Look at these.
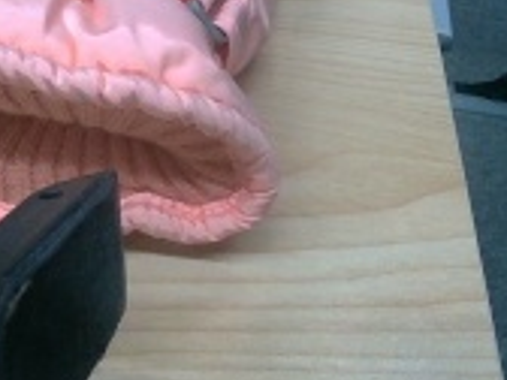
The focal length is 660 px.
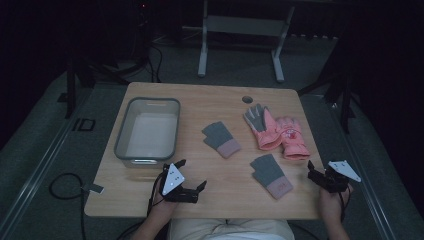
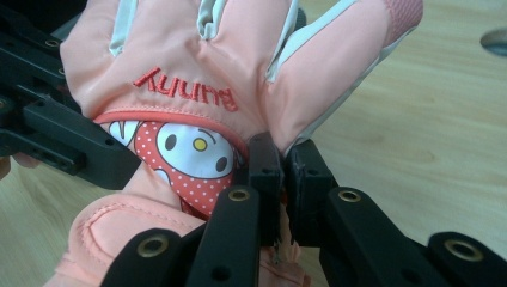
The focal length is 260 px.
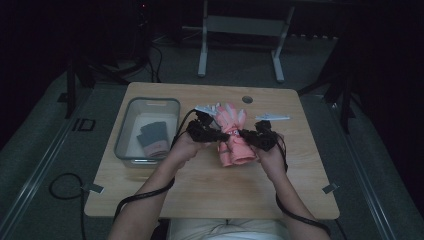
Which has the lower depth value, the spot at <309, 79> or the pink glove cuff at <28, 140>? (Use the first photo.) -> The pink glove cuff at <28, 140>, I think.
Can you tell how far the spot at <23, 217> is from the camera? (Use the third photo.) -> Approximately 0.291 m.
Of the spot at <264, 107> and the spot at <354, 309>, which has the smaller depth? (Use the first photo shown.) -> The spot at <354, 309>, I think.
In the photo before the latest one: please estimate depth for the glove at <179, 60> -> About 0.092 m from the camera.
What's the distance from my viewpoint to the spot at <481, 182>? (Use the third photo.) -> 0.195 m or so.
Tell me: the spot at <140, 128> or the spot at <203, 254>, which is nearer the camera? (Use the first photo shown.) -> The spot at <140, 128> is closer.
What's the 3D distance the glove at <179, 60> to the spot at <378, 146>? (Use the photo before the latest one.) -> Roughly 0.201 m in a straight line.
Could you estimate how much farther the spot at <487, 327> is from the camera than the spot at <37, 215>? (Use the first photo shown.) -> I'd say 0.066 m.
